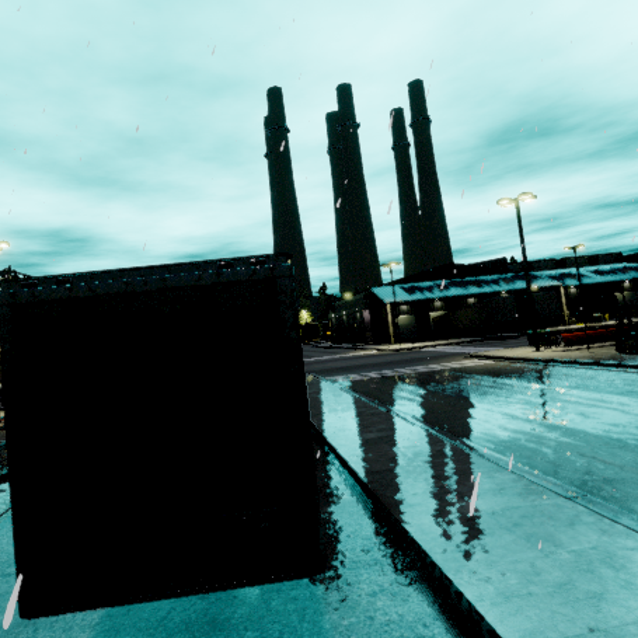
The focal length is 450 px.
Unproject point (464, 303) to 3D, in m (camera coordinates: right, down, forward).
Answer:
(20.49, -2.19, 65.71)

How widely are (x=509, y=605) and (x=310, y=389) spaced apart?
18124 mm

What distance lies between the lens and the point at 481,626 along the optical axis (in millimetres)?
4512

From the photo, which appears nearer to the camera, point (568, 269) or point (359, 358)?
point (359, 358)

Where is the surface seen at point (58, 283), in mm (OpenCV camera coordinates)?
(-2317, -306, 3797)

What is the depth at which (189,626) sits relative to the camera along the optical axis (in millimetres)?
5322

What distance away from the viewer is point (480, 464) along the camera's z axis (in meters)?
8.83

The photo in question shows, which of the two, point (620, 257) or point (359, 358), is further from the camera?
point (620, 257)

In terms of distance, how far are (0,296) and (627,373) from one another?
72.4ft

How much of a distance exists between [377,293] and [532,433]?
49537 millimetres

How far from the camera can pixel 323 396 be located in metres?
19.7

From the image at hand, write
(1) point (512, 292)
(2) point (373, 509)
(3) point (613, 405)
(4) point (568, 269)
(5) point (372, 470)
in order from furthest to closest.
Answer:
(4) point (568, 269) > (1) point (512, 292) > (3) point (613, 405) > (5) point (372, 470) > (2) point (373, 509)

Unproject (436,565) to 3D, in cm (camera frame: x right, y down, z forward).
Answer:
(135, 289, 545)

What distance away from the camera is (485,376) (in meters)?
22.8

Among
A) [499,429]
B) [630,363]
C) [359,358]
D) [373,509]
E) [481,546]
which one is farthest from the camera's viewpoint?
[359,358]

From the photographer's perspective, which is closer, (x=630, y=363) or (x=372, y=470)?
(x=372, y=470)

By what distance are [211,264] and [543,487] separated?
650cm

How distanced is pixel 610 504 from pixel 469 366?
2109cm

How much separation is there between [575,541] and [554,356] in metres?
22.5

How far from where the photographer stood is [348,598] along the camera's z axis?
18.6 feet

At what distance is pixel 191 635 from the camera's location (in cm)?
514

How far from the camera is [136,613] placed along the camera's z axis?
5638mm

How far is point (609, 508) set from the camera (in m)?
6.49
